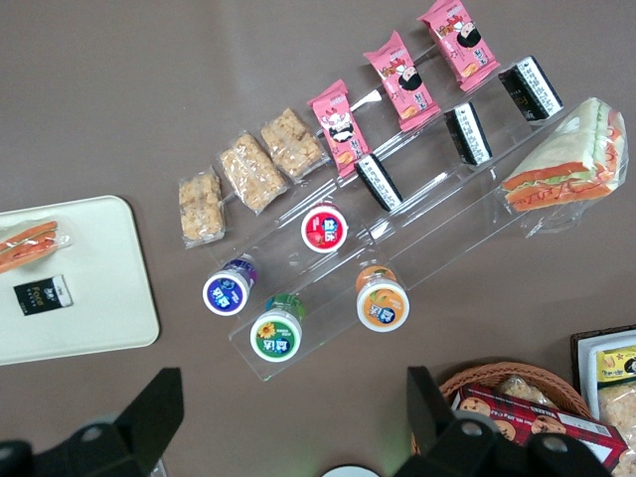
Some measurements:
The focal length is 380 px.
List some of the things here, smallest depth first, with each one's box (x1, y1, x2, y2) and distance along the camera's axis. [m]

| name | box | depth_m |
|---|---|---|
| wrapped sandwich | [502, 97, 627, 212] | 0.351 |
| small round jar | [356, 265, 409, 332] | 0.403 |
| small round jar | [250, 294, 305, 363] | 0.417 |
| black wrapped snack | [499, 56, 562, 124] | 0.443 |
| black wrapped snack | [445, 102, 492, 166] | 0.455 |
| small round jar | [301, 203, 348, 253] | 0.455 |
| black wrapped snack | [355, 153, 402, 212] | 0.468 |
| small round jar | [203, 257, 257, 316] | 0.472 |
| pink snack packet | [418, 0, 499, 91] | 0.505 |
| pink snack packet | [364, 31, 440, 131] | 0.520 |
| pink snack packet | [308, 80, 370, 178] | 0.529 |
| red cookie box | [451, 384, 627, 471] | 0.568 |
| clear plastic display rack | [206, 47, 567, 381] | 0.611 |
| brown wicker basket | [411, 362, 592, 453] | 0.611 |
| white tray | [577, 330, 636, 419] | 0.617 |
| white tray | [0, 196, 159, 365] | 0.653 |

